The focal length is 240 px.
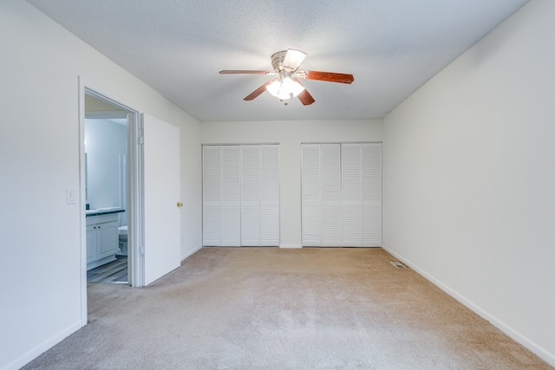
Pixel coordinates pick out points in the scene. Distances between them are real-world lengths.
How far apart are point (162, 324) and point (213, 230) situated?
8.58 feet

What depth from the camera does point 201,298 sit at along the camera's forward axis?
2.53 metres

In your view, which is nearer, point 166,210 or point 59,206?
point 59,206

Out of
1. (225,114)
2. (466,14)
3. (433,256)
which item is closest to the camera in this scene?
(466,14)

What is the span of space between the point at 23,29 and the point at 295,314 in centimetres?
291

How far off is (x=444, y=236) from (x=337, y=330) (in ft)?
5.28

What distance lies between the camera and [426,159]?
300 centimetres

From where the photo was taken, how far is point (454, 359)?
1.62 meters

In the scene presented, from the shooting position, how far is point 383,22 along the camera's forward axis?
1822 millimetres

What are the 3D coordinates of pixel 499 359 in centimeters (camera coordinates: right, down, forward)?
(147, 115, 161)

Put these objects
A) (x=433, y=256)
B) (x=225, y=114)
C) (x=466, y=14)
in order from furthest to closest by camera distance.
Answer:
(x=225, y=114)
(x=433, y=256)
(x=466, y=14)

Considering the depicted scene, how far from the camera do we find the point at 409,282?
288cm

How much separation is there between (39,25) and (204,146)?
3020 millimetres

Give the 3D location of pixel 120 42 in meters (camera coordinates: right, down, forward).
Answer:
(-1.35, -1.22, 2.09)

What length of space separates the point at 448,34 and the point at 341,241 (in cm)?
344

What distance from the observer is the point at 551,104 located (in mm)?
1537

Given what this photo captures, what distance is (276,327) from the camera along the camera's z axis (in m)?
2.01

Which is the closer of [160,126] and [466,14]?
[466,14]

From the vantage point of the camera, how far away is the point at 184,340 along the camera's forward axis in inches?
72.3

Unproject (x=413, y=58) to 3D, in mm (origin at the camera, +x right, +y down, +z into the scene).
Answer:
(1312, -1224, 2359)

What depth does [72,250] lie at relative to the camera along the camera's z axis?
1.93 metres

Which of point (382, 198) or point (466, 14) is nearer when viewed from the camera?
point (466, 14)

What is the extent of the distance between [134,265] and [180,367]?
1.62 m
